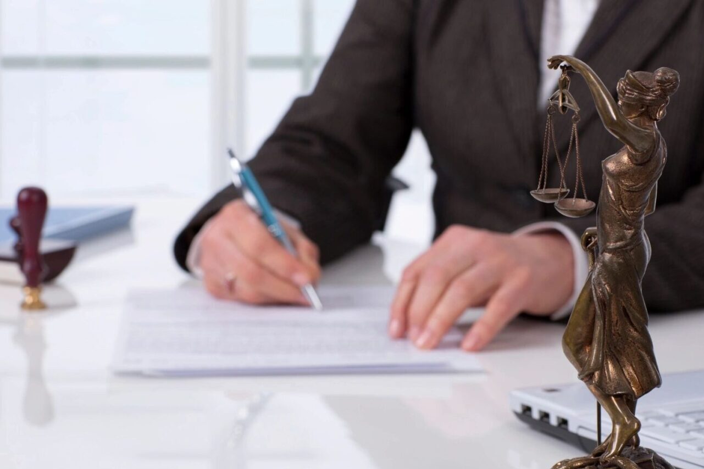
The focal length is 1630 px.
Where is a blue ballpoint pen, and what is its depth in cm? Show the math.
Location: (265, 215)
Edge pixels: (228, 150), (321, 308)
Size in pixels = sqrt((321 - 228)**2 + (308 - 150)**2) = 183 px
Actual size ~ 13.9 cm
Distance from the camera = focal length * actual size / size in pixels = 1630 * 13.9 / 183 = 123.8 cm
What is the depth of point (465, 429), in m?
0.888
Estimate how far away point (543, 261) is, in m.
1.126
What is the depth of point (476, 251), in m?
1.109
